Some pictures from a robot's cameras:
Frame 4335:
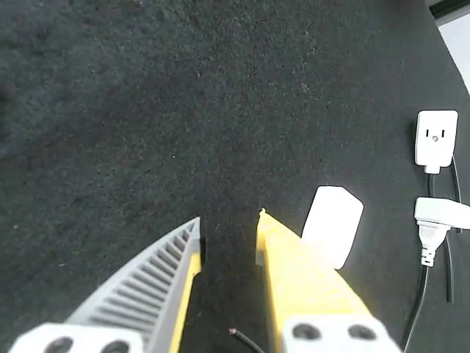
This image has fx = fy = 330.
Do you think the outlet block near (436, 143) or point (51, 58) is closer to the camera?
point (51, 58)
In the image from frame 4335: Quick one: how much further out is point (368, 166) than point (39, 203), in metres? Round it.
0.12
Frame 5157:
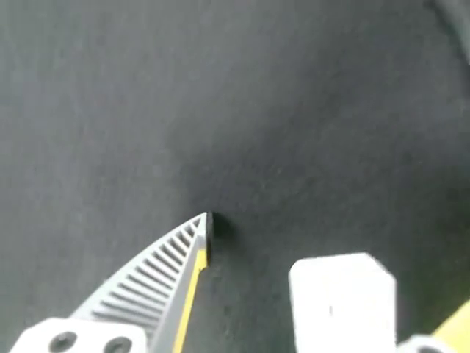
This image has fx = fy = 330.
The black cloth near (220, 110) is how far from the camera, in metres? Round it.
0.12
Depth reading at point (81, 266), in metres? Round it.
0.12
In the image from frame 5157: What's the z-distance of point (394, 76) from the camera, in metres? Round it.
0.12
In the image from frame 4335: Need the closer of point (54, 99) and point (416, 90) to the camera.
point (54, 99)
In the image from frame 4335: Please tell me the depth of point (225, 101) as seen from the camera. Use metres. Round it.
0.20
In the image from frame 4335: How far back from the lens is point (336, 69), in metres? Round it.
0.26
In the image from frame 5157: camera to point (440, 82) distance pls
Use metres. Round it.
0.12
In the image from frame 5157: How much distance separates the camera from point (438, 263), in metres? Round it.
0.12
